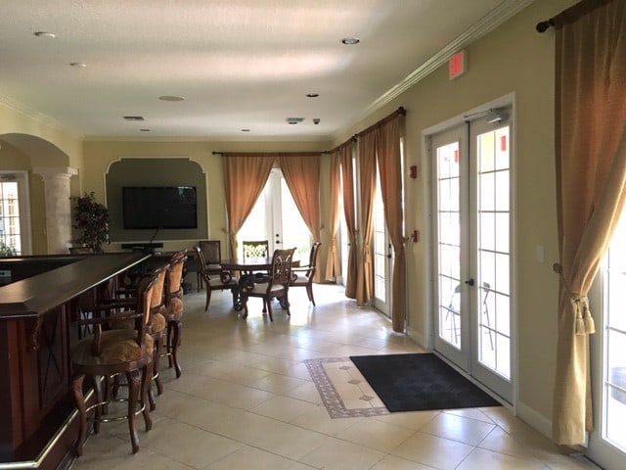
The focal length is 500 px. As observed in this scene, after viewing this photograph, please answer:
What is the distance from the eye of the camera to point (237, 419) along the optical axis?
3.70 meters

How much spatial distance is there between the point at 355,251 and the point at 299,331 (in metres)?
2.07

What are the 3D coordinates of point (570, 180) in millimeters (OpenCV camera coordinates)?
(1462, -308, 2859)

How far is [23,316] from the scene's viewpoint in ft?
7.68

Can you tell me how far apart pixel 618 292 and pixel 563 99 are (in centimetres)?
113

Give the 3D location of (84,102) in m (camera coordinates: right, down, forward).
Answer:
(-2.87, -1.66, 6.33)

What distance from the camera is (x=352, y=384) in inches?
171

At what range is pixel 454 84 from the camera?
4516mm

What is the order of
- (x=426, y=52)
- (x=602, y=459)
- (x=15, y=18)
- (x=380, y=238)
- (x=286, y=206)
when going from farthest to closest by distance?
1. (x=286, y=206)
2. (x=380, y=238)
3. (x=426, y=52)
4. (x=15, y=18)
5. (x=602, y=459)

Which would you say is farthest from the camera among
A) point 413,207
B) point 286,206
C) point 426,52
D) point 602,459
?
point 286,206

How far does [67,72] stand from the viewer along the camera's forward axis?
4.98m

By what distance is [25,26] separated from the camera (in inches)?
147

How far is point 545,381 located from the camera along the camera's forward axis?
3.34 metres

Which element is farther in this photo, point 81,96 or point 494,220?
point 81,96

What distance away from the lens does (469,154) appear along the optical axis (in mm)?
4352

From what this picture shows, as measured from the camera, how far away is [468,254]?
4395mm

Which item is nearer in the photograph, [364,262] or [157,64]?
[157,64]

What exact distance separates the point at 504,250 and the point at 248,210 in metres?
6.48

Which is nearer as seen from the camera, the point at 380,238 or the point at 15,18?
the point at 15,18

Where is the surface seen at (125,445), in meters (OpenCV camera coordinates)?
(-1.24, 1.39, 3.34)

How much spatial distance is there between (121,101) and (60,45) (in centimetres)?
219

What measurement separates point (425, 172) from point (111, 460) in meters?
3.81

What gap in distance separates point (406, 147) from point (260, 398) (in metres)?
3.21
